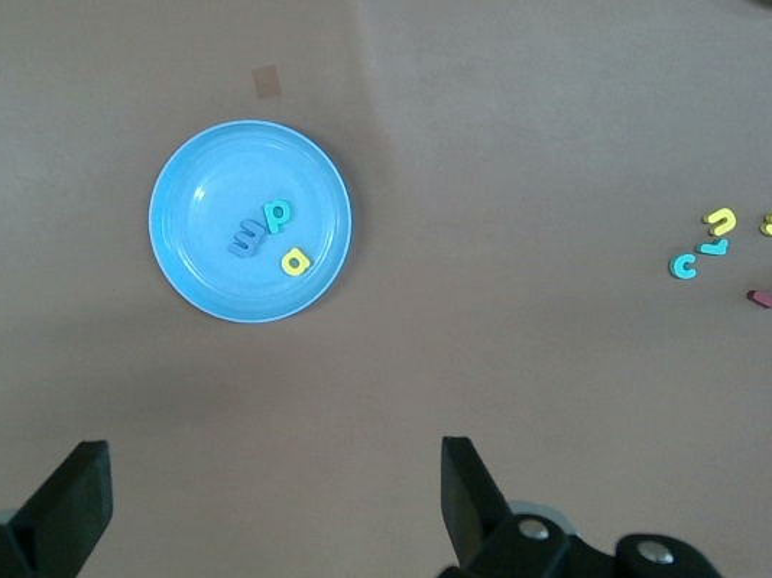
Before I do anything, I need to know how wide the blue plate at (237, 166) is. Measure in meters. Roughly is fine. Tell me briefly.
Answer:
In reality, the blue plate at (237, 166) is 0.20 m wide.
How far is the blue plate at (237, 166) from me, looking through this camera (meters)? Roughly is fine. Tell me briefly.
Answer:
The blue plate at (237, 166) appears at a camera distance of 0.56 m.
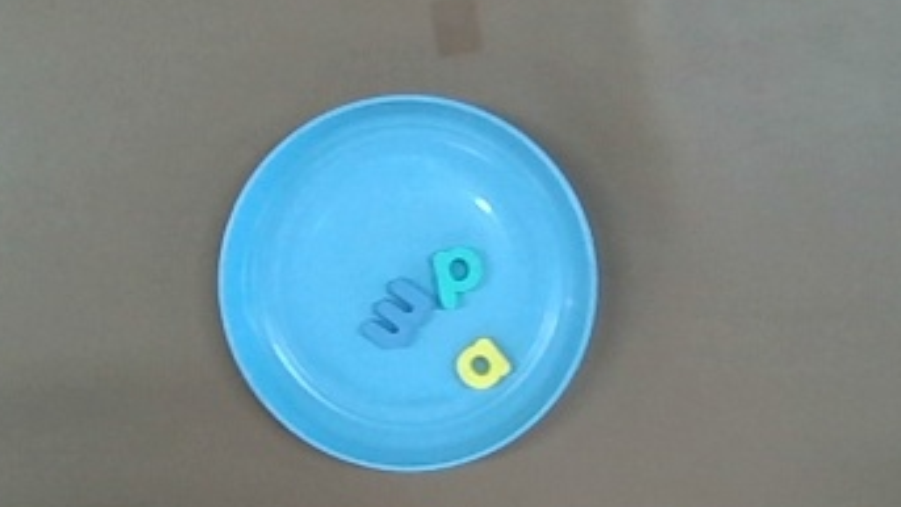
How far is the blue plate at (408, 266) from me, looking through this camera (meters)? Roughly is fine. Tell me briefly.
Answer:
The blue plate at (408, 266) appears at a camera distance of 0.55 m.
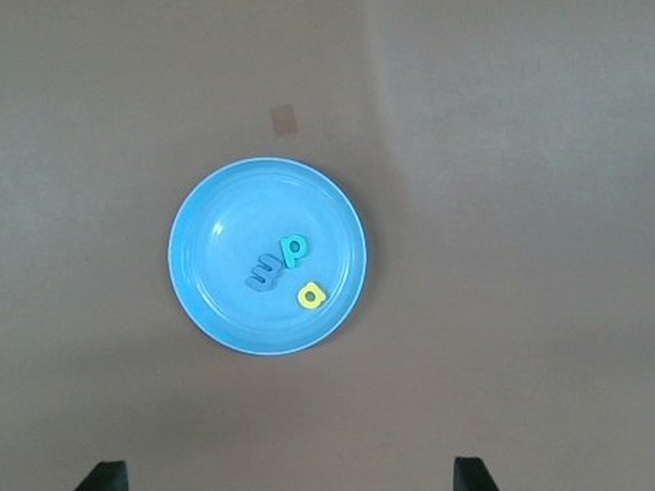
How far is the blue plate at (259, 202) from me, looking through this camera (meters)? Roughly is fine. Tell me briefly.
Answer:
The blue plate at (259, 202) appears at a camera distance of 0.56 m.
